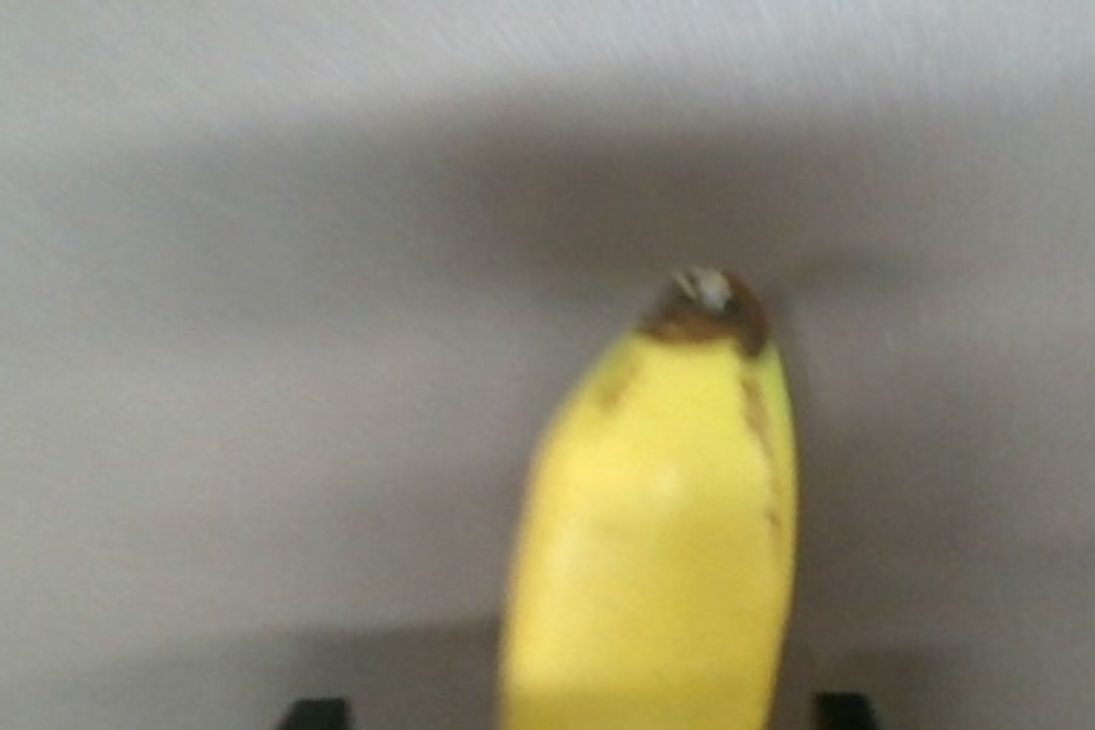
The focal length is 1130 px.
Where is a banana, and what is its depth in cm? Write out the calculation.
Location: (656, 534)
Edge pixels: (506, 626), (777, 654)
Size in pixels = sqrt((777 - 506)^2 + (654 - 626)^2) = 272 px
Physical size: about 3.5 cm
Depth = focal length * physical size / size in pixels = 1130 * 3.5 / 272 = 14.5 cm
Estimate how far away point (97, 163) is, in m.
0.157
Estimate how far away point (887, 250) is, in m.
0.156
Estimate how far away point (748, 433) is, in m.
0.139
